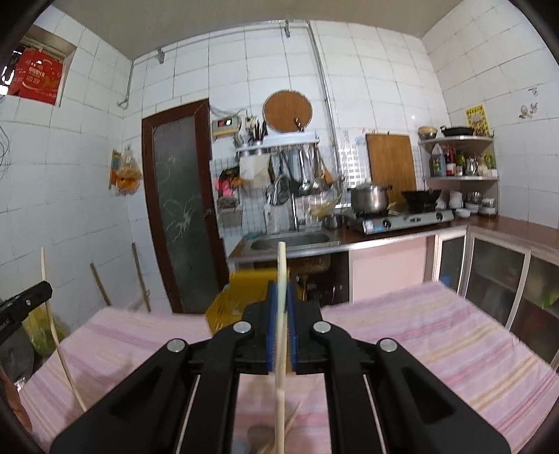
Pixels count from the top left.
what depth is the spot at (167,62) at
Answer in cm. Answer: 134 cm
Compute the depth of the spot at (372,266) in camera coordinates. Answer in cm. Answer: 109 cm
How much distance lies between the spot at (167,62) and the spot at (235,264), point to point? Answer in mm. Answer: 1942 mm
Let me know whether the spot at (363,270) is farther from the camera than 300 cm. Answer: nope
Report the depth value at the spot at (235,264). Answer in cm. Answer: 105 cm
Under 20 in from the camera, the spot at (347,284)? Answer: nope
